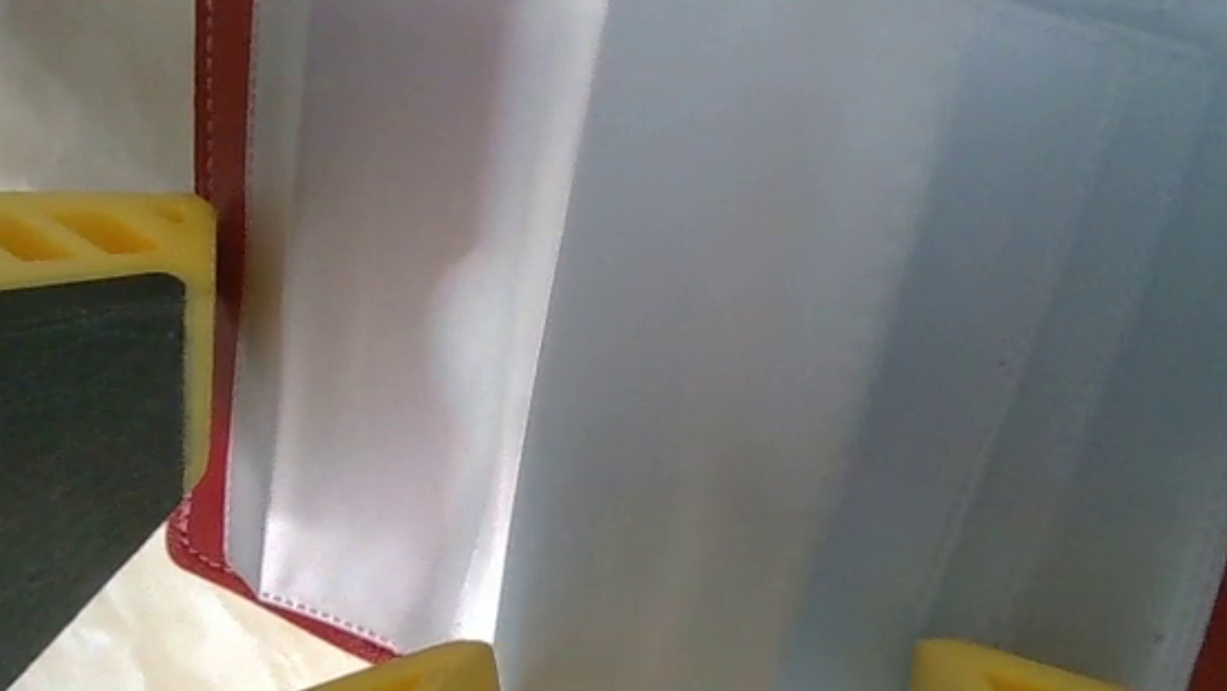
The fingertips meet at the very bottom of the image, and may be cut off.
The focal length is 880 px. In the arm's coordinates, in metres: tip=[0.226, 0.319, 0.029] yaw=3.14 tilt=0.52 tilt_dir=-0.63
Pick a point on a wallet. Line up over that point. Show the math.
Wallet: at (753, 275)
Spot straight below the gripper: (703, 684)
Gap right in the picture ≈ 0.004 m
Gap up in the picture ≈ 0.044 m
Picture right, in the arm's axes = (cos(yaw), sin(yaw)) = (cos(3.14), sin(3.14)) = (-1.000, 0.002)
Picture up, in the arm's axes = (-sin(yaw), cos(yaw)) = (-0.002, -1.000)
Move = gap right · picture right + gap up · picture up = 0.004 · (-1.000, 0.002) + 0.044 · (-0.002, -1.000) = (-0.004, -0.044) m
Target = tip + move = (0.226, 0.319) + (-0.004, -0.044) = (0.222, 0.275) m
Length of the move = √((-0.004)² + (-0.044)²) = 0.044 m
Already lined up (within 0.02 m)? 0.044 ≥ 0.02, so no
